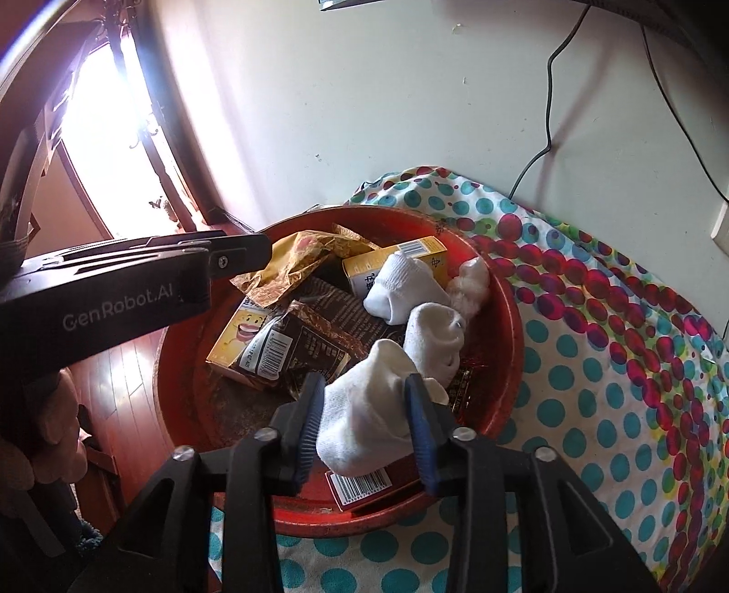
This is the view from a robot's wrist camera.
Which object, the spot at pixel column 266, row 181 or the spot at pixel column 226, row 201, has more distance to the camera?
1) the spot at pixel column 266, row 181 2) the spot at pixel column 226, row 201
2) the spot at pixel column 226, row 201
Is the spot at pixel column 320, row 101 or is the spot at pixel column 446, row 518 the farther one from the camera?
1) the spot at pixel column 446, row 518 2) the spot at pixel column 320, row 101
2) the spot at pixel column 320, row 101
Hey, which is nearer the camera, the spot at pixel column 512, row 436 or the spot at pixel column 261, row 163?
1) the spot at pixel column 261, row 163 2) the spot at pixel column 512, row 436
2) the spot at pixel column 512, row 436
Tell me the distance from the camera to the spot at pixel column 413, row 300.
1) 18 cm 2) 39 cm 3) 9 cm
1) 18 cm
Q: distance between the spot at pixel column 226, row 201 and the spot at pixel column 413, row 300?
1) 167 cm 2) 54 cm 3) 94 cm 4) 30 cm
1) 167 cm
